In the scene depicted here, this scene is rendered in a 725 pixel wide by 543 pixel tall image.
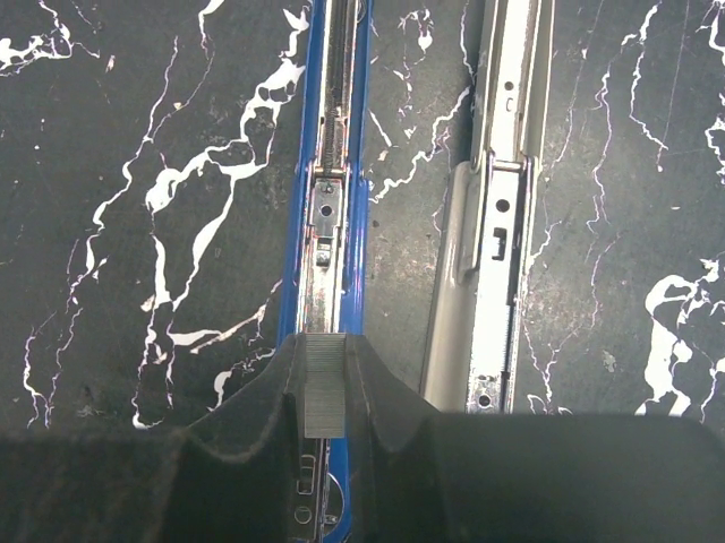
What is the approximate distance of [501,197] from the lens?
185mm

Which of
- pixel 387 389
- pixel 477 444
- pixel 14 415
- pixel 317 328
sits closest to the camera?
pixel 477 444

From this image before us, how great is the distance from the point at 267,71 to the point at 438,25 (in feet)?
0.26

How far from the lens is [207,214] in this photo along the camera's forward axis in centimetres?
20.7

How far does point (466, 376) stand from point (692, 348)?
10.0 centimetres

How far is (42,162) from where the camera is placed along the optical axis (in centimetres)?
20.7

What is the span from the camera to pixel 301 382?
113mm

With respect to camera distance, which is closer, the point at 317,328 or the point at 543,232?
the point at 317,328

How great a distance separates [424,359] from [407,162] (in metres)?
0.08

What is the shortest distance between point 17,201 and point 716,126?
0.30m

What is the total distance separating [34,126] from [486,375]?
0.712 feet

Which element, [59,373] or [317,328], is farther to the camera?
[59,373]

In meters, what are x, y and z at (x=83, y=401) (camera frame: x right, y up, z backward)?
(-0.117, -0.054, -0.197)

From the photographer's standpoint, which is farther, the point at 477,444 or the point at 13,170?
the point at 13,170

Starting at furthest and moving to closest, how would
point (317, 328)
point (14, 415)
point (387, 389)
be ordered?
point (14, 415) → point (317, 328) → point (387, 389)

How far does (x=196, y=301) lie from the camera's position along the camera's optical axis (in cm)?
20.3

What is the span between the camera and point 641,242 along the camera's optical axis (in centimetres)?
21.0

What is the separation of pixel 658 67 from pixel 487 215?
0.11 metres

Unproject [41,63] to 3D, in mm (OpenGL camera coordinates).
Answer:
(-144, 94, -212)

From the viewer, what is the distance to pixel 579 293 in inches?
8.16

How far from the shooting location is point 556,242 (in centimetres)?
20.9

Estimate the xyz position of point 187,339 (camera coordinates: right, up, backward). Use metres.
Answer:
(-0.073, -0.029, -0.201)

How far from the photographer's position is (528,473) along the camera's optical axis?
0.124 feet
